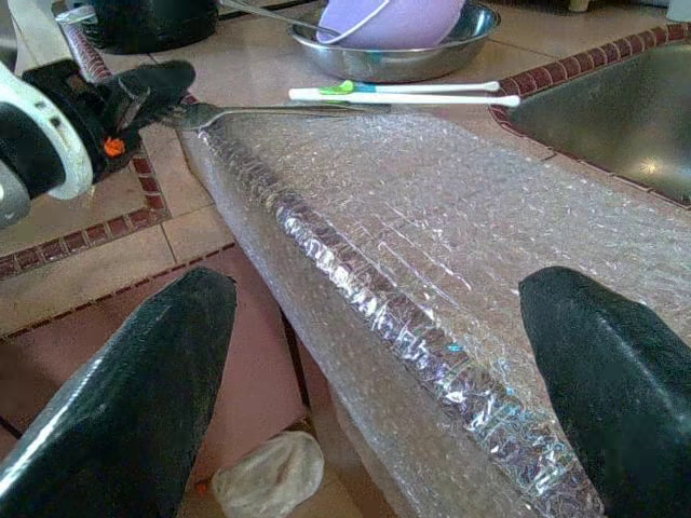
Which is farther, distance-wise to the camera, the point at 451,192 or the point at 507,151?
the point at 507,151

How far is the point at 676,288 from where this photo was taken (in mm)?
163

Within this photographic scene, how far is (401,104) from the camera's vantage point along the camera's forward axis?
1.058 ft

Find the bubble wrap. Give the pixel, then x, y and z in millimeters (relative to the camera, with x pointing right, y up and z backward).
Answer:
[432,227], at (40, 12, -205)

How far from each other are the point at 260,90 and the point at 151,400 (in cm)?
34.4

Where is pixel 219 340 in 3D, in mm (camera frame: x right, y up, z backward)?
(-26, -18, -89)

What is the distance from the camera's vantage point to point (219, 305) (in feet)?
0.294

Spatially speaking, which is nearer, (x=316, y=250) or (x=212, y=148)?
(x=316, y=250)

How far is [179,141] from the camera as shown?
0.393m

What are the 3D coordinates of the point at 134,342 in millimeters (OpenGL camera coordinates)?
(-32, -13, -64)

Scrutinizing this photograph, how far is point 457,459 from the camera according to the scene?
5.63 inches

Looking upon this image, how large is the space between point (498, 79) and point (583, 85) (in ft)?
0.286

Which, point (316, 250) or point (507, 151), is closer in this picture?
point (316, 250)

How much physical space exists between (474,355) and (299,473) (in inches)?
31.06

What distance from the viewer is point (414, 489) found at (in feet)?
0.659

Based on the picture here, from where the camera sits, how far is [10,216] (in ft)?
0.680

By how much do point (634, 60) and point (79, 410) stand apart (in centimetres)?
50.0

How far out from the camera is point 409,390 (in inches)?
6.29
